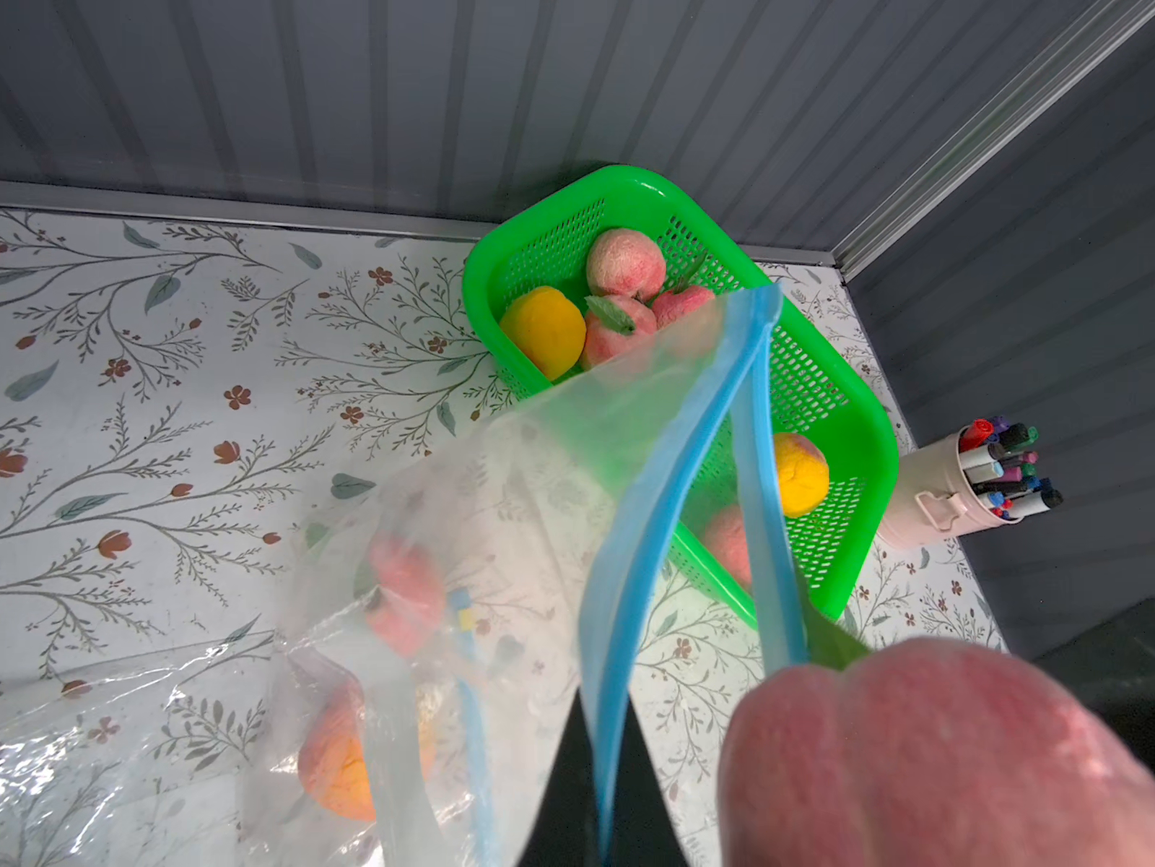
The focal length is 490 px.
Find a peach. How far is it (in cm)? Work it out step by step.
Position in the image: (624, 257)
Edges: (588, 259), (666, 268)
Size in pixels = √((666 - 588)² + (268 - 259)²) = 79 px
Real size ≈ 7.3 cm
Distance from the camera = focal length · real size / size in pixels = 490 · 7.3 / 79 = 45.3 cm
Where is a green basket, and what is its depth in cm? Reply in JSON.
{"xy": [532, 251], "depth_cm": 39.3}
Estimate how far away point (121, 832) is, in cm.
25.3
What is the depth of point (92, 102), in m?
0.32
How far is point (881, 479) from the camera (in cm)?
43.4
